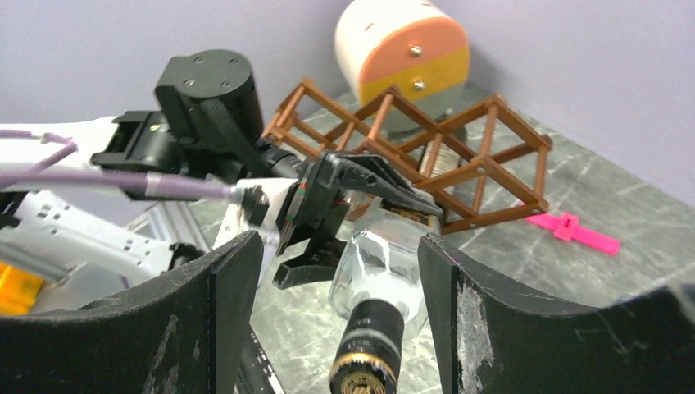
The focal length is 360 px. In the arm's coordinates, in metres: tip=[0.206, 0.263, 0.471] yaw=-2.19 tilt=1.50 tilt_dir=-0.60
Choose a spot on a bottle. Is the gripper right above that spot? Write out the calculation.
Bottle: at (374, 295)
Spot straight below the gripper: (408, 392)
Offset right in the picture ≈ 0.006 m (measured parallel to the ground, though from here the point appears left of the landing spot)
Offset up in the picture ≈ -0.002 m
Picture right, in the arm's axes = (cos(yaw), sin(yaw)) = (cos(-2.19), sin(-2.19)) = (-0.580, -0.814)
Picture up, in the arm's axes = (-sin(yaw), cos(yaw)) = (0.814, -0.580)
Move = offset right × picture right + offset up × picture up = 0.006 × (-0.580, -0.814) + (-0.002) × (0.814, -0.580) = (-0.005, -0.004) m
New position = tip + move = (0.206, 0.263) + (-0.005, -0.004) = (0.201, 0.259) m
Length of the move = √((-0.005)² + (-0.004)²) = 0.006 m
Lined up (within 0.02 m)? 0.006 < 0.02, so yes
